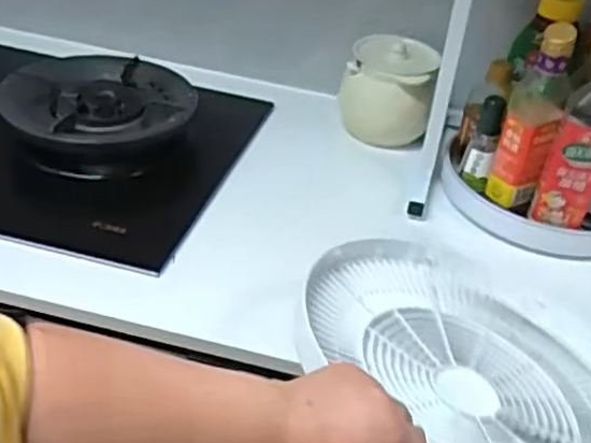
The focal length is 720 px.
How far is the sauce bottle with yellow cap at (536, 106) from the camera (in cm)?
85.2
